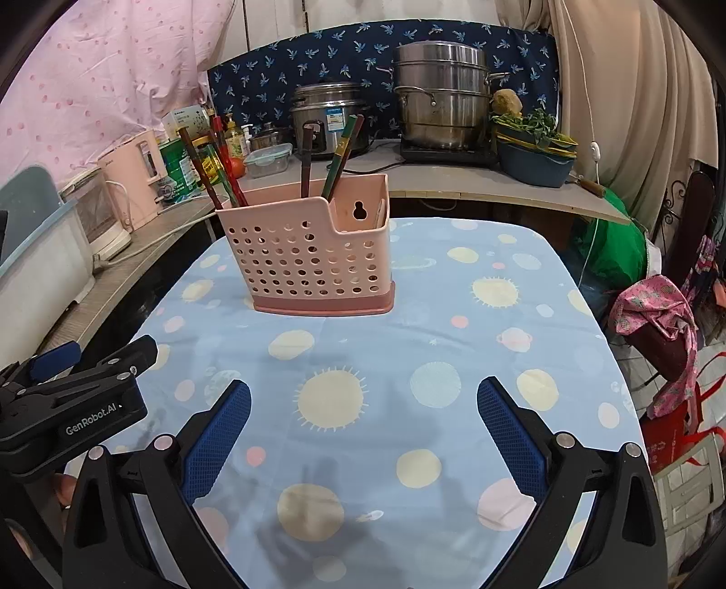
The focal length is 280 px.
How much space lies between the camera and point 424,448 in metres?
0.204

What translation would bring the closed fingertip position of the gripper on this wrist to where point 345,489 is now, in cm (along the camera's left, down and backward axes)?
(1.6, 10.8, -5.6)

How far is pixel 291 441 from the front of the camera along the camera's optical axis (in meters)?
0.219

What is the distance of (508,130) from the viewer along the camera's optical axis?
0.532m

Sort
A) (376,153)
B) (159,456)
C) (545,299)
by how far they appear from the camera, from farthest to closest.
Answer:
(376,153) > (545,299) > (159,456)

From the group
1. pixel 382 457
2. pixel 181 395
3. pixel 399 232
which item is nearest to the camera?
pixel 382 457

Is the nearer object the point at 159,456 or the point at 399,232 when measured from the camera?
the point at 159,456

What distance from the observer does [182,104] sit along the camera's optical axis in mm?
758

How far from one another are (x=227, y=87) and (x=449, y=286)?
1267mm

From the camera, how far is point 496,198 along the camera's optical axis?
52.4 cm

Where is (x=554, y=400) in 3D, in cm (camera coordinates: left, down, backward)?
(-18.0, 9.1, -21.1)

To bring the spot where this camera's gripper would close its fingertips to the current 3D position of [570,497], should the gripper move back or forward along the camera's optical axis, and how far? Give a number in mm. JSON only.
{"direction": "back", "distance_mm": 92}

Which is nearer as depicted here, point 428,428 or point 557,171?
point 428,428

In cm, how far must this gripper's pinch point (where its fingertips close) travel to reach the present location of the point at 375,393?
12.7

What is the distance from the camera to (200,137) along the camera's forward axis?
0.882 meters

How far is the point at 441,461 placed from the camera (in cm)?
19.3

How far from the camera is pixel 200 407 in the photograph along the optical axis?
9.79 inches

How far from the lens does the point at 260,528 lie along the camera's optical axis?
0.520ft

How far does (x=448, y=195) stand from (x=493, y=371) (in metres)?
0.414

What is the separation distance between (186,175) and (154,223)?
0.235m

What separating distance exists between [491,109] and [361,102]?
41.6 centimetres

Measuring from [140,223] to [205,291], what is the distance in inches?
16.02

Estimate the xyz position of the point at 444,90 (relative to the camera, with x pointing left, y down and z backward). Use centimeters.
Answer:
(-19.8, -53.3, -52.8)

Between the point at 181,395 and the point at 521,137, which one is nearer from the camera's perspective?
the point at 181,395

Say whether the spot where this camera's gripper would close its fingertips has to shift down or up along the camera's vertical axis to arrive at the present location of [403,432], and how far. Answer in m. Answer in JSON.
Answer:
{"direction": "down", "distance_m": 0.070}

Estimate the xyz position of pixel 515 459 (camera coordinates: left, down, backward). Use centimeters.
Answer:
(-4.5, 4.7, -6.7)

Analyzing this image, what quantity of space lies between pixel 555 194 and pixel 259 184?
79.0cm
